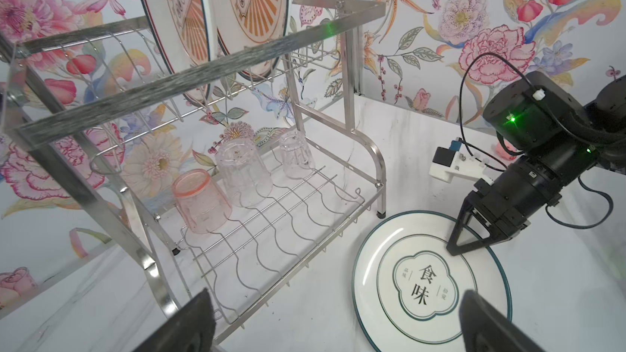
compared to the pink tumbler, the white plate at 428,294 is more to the right in this shot.
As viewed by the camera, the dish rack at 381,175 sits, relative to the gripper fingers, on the right.
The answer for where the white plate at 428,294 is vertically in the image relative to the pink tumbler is down.
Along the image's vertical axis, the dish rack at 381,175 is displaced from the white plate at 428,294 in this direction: up.
